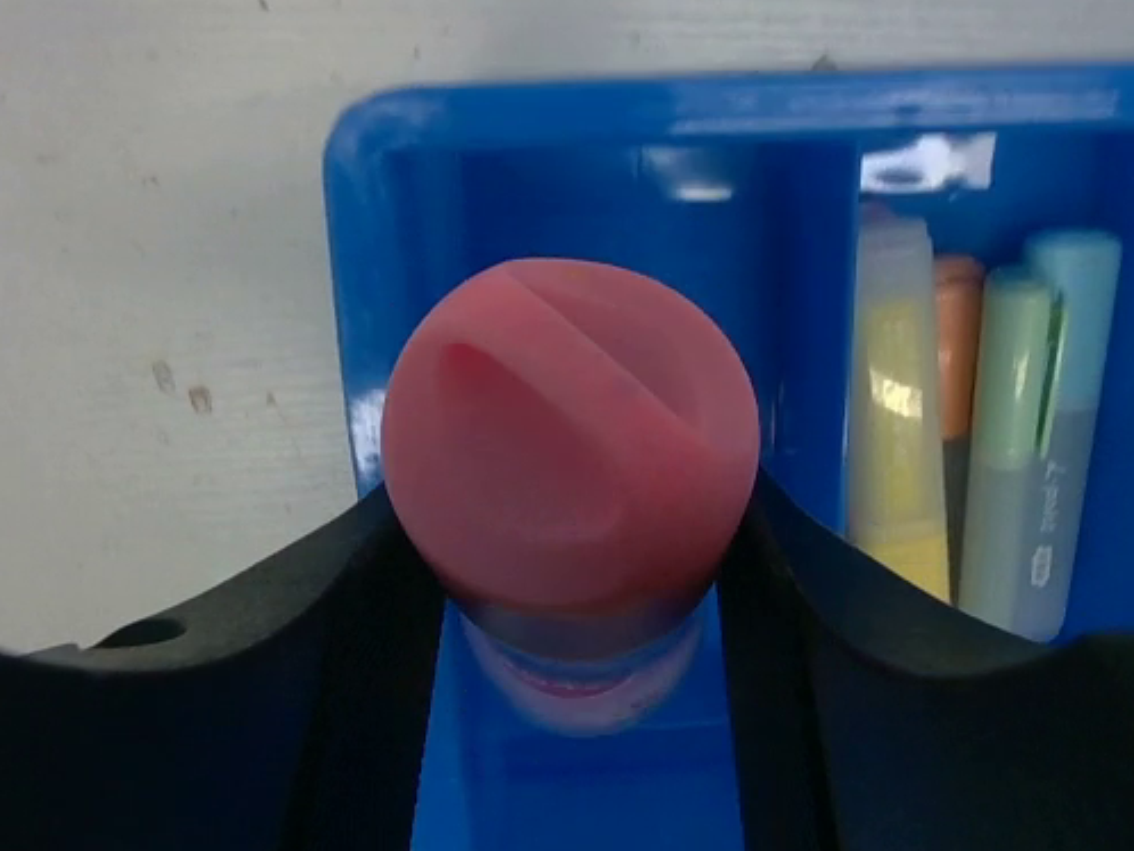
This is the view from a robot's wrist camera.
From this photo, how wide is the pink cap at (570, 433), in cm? 4.3 centimetres.
